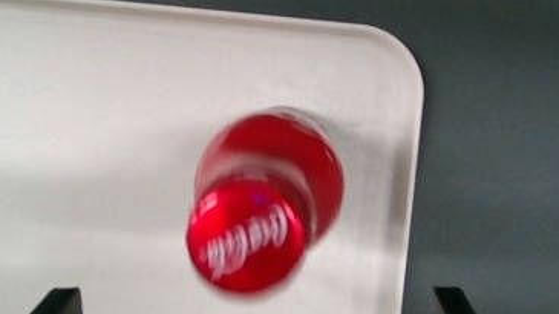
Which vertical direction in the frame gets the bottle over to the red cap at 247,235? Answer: down
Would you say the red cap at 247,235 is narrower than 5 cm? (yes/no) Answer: yes
